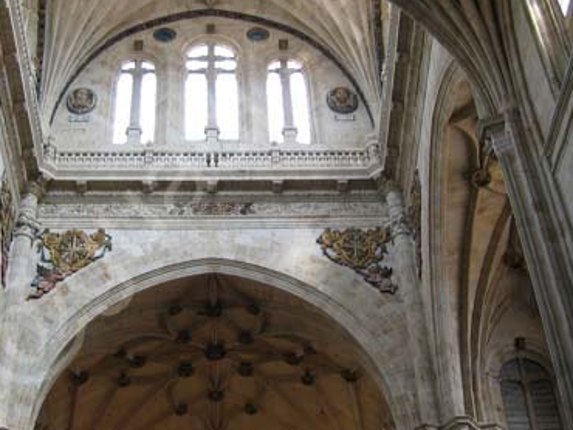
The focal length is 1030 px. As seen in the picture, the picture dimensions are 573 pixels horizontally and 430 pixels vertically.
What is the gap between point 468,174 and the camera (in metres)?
17.6

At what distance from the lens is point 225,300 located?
20.9m

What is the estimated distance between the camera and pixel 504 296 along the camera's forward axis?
20.3m

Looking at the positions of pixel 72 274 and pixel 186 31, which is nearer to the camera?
pixel 72 274

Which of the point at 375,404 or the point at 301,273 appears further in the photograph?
the point at 375,404

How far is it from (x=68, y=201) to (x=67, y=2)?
4788 millimetres

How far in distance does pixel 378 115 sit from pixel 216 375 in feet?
23.9

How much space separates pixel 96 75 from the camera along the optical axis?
920 inches

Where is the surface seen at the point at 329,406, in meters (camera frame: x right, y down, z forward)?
(0.98, 4.43, 24.33)

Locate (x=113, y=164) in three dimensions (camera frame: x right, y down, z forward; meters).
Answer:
(-3.48, -1.01, 20.65)

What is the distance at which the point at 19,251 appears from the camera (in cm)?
1905

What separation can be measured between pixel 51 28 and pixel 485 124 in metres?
11.9

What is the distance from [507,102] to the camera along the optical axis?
41.8ft

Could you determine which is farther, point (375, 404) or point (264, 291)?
point (375, 404)

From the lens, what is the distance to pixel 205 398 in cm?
2498

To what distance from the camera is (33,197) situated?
1983cm

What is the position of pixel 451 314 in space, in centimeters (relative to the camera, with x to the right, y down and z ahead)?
(284, 172, 1816)

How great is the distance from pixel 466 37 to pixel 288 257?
728cm

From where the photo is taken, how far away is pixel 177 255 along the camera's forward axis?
19632mm

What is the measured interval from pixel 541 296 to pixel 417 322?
7519 mm

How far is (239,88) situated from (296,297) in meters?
6.05
